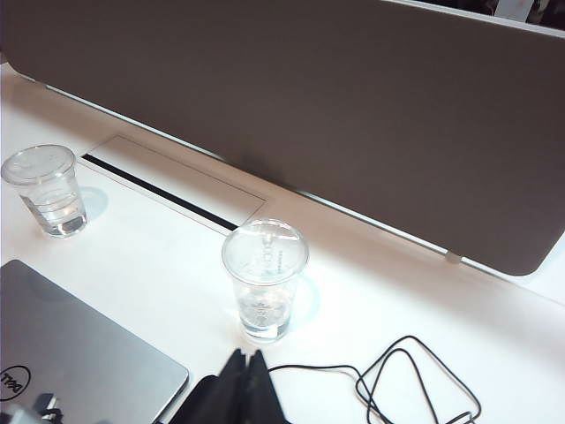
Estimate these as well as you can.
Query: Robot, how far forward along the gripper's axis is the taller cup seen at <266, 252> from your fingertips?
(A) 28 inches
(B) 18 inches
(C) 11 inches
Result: C
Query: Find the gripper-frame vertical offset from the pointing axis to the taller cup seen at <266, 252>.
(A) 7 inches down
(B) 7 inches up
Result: A
